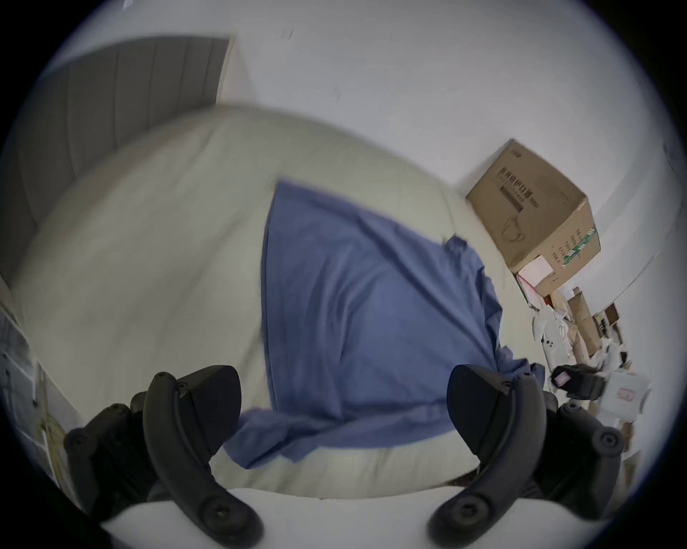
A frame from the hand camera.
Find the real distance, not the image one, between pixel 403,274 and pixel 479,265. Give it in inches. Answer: 11.7 inches or so.
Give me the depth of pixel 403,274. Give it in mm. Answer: Pixel 403,274 sits about 351 millimeters away.
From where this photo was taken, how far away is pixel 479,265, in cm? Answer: Close to 47.9 centimeters.
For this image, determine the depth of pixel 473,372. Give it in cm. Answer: 6.8 centimeters or so.
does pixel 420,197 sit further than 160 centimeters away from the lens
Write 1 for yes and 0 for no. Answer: 0
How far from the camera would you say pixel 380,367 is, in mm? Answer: About 238 millimeters from the camera.
